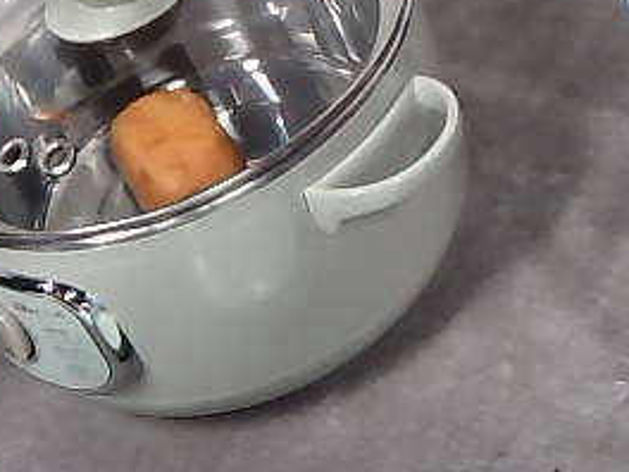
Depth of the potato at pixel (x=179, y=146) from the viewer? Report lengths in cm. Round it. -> 49 cm
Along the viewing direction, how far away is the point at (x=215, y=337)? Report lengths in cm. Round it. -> 43 cm
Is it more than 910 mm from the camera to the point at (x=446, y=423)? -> no
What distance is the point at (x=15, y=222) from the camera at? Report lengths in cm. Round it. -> 49 cm
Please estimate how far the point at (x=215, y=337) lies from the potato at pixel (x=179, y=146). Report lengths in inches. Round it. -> 4 in
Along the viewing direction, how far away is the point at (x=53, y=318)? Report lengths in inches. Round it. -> 17 in
